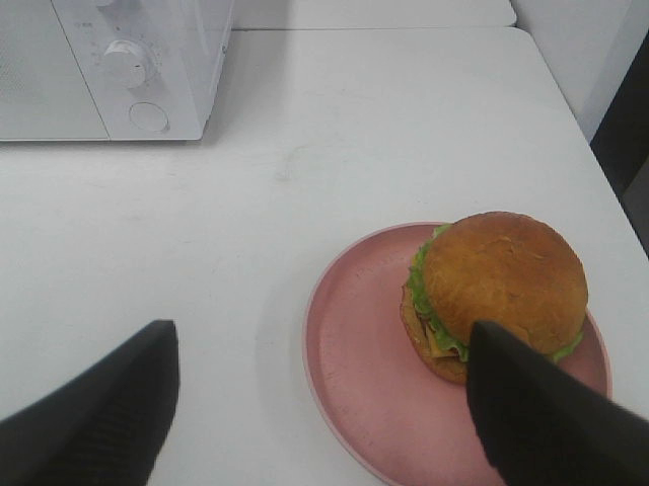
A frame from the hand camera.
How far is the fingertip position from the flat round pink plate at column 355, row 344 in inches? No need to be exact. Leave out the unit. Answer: 11
